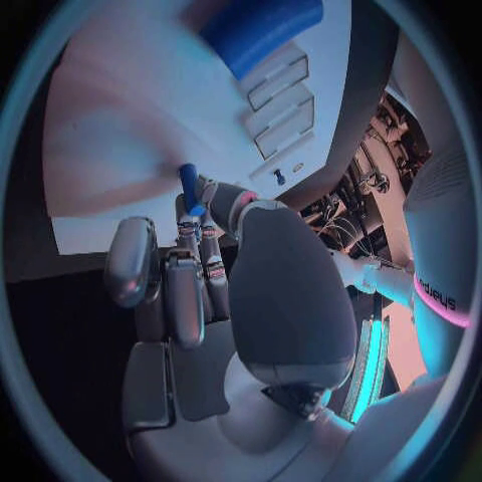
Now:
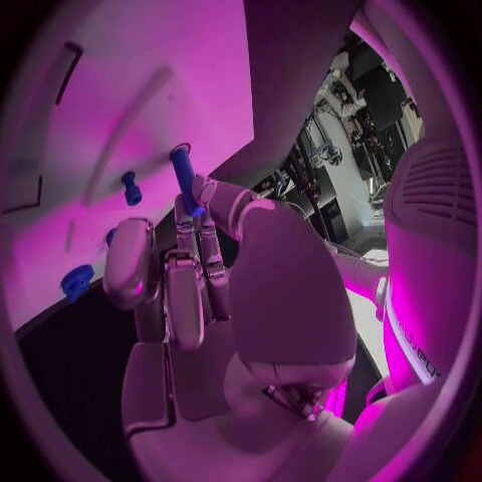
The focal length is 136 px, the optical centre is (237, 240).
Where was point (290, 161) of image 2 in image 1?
[342, 185]
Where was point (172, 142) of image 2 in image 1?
[298, 160]
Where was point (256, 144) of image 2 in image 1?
[324, 168]
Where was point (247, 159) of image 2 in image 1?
[316, 178]
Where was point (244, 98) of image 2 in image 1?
[328, 144]
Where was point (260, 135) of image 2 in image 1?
[328, 163]
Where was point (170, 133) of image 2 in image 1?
[300, 155]
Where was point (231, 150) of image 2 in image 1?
[312, 170]
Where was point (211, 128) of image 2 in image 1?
[311, 157]
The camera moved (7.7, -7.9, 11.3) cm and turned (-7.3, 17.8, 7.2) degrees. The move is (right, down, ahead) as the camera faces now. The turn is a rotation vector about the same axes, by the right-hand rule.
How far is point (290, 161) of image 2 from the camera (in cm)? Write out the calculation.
Match in image 1: (342, 185)
Lens distortion: too large to triangulate
Estimated depth: about 50.5 cm
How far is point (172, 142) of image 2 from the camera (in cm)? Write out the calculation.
Match in image 1: (298, 160)
Lens distortion: too large to triangulate
Estimated depth: about 9.3 cm
